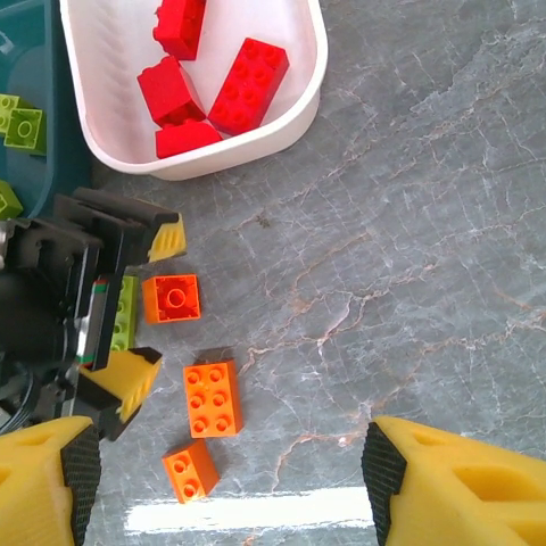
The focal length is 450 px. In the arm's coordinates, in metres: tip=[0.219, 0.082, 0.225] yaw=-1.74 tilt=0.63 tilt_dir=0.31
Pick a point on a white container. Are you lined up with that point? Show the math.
White container: pixel (112, 44)
Spot straight below the gripper: (333, 352)
Gap right in the image: about -0.161 m
Gap up in the image: about 0.237 m
Image right, in the arm's axes = (cos(yaw), sin(yaw)) = (cos(-1.74), sin(-1.74)) = (-0.168, -0.986)
Image up, in the arm's axes = (-sin(yaw), cos(yaw)) = (0.986, -0.168)
Move = gap right * image right + gap up * image up = -0.161 * (-0.168, -0.986) + 0.237 * (0.986, -0.168) = (0.261, 0.119) m
Target = tip + move = (0.219, 0.082) + (0.261, 0.119) = (0.480, 0.201) m
Length of the move = sqrt(0.261^2 + 0.119^2) = 0.287 m
Lined up (within 0.02 m)? 0.287 >= 0.02, so no
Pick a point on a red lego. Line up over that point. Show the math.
Red lego: pixel (261, 65)
Spot straight below the gripper: (333, 352)
Gap right in the image: about -0.041 m
Gap up in the image: about 0.196 m
Image right, in the arm's axes = (cos(yaw), sin(yaw)) = (cos(-1.74), sin(-1.74)) = (-0.168, -0.986)
Image up, in the arm's axes = (-sin(yaw), cos(yaw)) = (0.986, -0.168)
Move = gap right * image right + gap up * image up = -0.041 * (-0.168, -0.986) + 0.196 * (0.986, -0.168) = (0.200, 0.007) m
Target = tip + move = (0.219, 0.082) + (0.200, 0.007) = (0.419, 0.089) m
Length of the move = sqrt(0.200^2 + 0.007^2) = 0.200 m
Lined up already (within 0.02 m)? 0.200 >= 0.02, so no
